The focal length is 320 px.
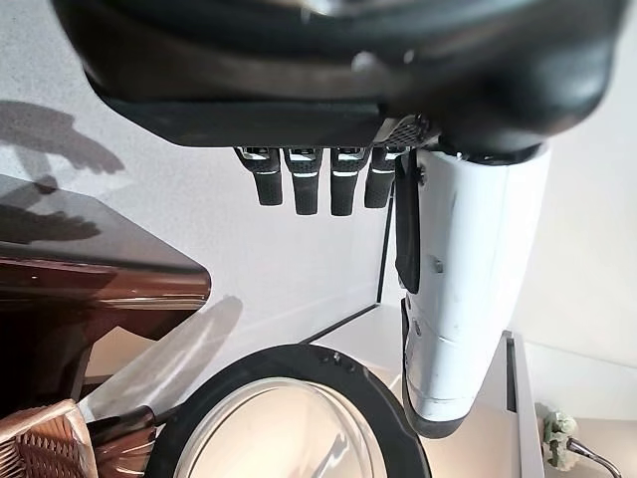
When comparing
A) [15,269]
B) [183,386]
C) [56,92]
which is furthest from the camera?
[183,386]

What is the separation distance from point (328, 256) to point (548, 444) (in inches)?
42.43

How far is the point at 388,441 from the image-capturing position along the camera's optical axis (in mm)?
447

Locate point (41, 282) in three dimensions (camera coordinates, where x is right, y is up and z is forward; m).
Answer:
(-0.228, -0.038, 0.252)

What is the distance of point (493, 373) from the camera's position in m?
1.077

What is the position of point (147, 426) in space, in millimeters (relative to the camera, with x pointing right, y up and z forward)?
(-220, -233, 388)

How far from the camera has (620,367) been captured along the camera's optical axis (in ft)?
4.054

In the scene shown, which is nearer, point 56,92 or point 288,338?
point 56,92

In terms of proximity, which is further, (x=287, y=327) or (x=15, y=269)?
(x=287, y=327)

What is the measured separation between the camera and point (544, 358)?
133.8 centimetres

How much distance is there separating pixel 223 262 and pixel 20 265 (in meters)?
0.608

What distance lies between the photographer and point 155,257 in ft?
1.190

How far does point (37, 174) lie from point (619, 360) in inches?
72.70

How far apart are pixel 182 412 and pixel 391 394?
35.5cm

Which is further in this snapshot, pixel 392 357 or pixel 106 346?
pixel 392 357

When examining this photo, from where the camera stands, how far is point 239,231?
87.6 centimetres

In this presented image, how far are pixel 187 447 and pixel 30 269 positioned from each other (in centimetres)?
32.8

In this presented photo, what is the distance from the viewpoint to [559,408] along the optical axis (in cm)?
129.0

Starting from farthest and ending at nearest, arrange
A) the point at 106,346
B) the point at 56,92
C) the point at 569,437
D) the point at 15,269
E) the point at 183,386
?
the point at 569,437, the point at 183,386, the point at 56,92, the point at 106,346, the point at 15,269

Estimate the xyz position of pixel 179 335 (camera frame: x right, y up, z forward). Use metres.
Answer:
(-0.357, -0.241, 0.768)

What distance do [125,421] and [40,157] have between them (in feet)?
1.409

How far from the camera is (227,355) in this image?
2.983ft

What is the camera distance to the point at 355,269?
5.015 feet
